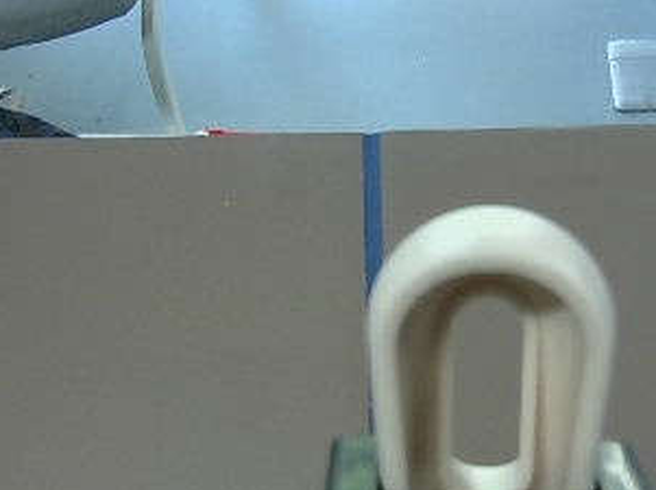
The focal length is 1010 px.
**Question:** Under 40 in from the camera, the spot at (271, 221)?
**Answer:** Yep

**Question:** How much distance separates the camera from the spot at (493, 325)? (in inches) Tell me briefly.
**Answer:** It's about 19.3 in away.

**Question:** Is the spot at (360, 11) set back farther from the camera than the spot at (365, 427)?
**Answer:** Yep

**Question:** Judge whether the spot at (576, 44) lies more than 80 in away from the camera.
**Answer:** Nope

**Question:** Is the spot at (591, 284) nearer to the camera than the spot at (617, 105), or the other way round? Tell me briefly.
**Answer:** The spot at (591, 284) is closer.

